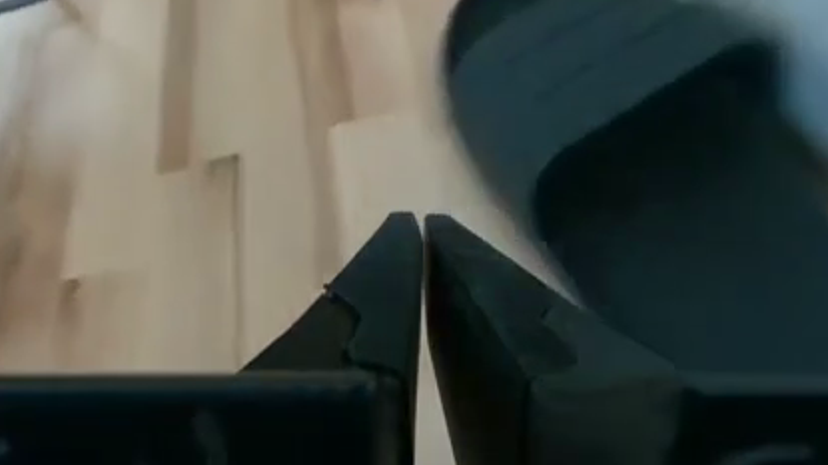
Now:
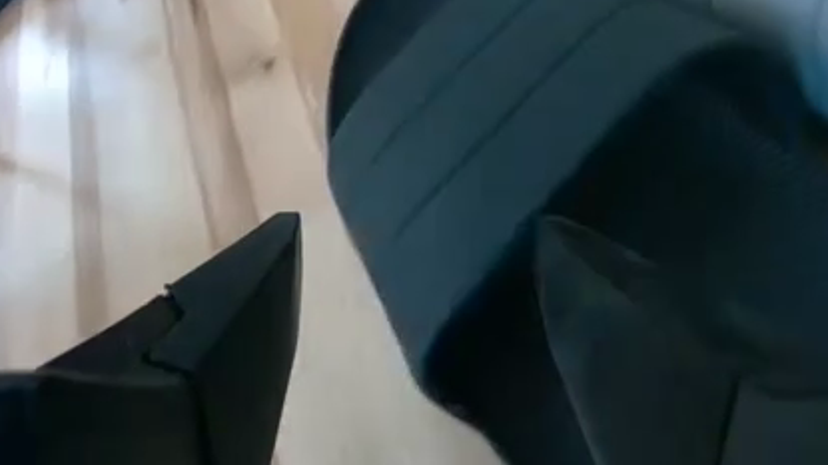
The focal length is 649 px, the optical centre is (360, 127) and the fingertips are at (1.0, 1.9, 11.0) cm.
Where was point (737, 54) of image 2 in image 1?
[754, 56]
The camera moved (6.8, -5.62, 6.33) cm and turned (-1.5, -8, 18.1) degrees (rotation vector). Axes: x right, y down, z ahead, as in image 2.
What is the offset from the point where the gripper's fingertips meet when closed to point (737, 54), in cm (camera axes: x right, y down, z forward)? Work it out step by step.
Same point in image 1: (754, 56)
Lens distortion: small
Without the rotation = (754, 56) rotated by (1.5, 8, -18.1) degrees = (841, -116)
Shift in y = -116 - 54 = -170 px
Pixels from centre = -116 - 127 = -243 px
Depth = (focal length * move down - pixels from centre * move ahead) / shift = (649 * (-5.62) - (-243) * 6.33) / (-170) = (-3647.38 - (-1538.19)) / (-170) = -2109.19 / (-170) = 12.4 cm
Right of the camera = (x - centre x) * depth / focal length = (737 - 360) * 12.4 / 649 = 7.2 cm
Down from the camera = (y - centre y) * depth / focal length = (54 - 127) * 12.4 / 649 = -1.4 cm
From the fingertips = (right, down, depth) - fingertips = (7.2, -1.4, 12.4) - (1.0, 1.9, 11.0) = (6.2, -3.3, 1.4) cm
Between the fingers? no
